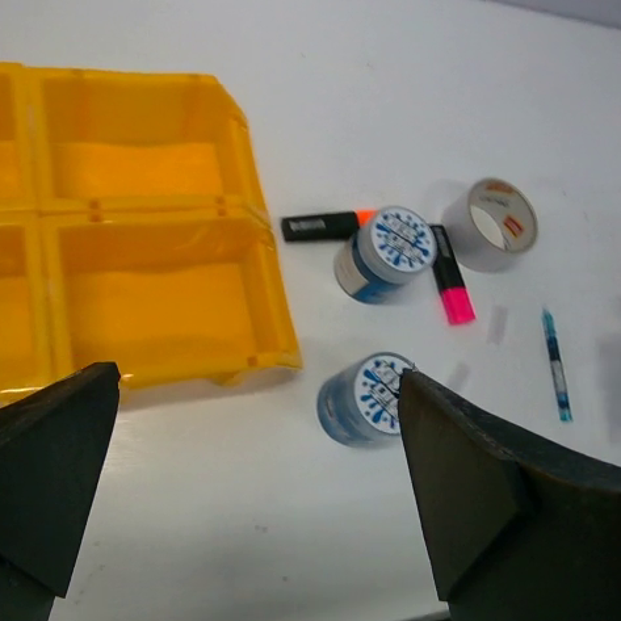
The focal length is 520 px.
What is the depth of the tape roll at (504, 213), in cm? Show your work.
Actual size ≈ 9.6 cm
Edge pixels: (457, 257), (525, 196)
Apparent size = √((525 − 457)² + (257 − 196)²) = 91 px
Distance from the camera = focal length × actual size / apparent size = 520 × 9.6 / 91 = 54.9 cm
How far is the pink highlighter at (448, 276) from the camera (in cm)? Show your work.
Actual size ≈ 10.3 cm
Edge pixels: (431, 226), (464, 324)
Apparent size = √((464 − 431)² + (324 − 226)²) = 103 px
Distance from the camera = focal length × actual size / apparent size = 520 × 10.3 / 103 = 52.0 cm
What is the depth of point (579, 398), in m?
0.52
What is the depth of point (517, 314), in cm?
52.9
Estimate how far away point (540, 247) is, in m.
0.57
